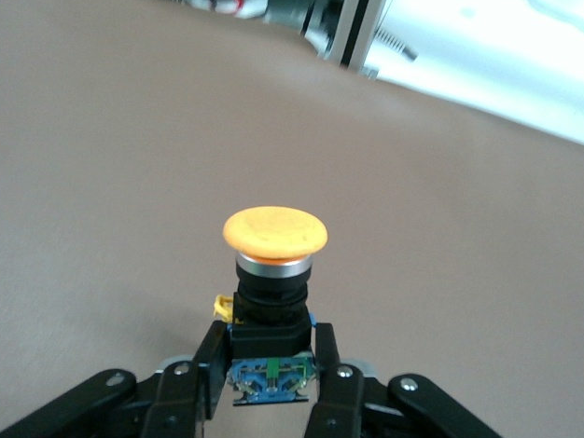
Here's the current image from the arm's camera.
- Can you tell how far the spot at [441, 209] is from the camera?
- 32.8 centimeters
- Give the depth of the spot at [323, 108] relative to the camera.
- 38.6 centimeters
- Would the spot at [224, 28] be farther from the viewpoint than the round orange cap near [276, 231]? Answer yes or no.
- Yes
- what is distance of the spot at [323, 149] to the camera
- 35.0 centimeters
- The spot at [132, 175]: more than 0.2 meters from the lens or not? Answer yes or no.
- Yes
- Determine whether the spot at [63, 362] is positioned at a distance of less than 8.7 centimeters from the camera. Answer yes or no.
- No
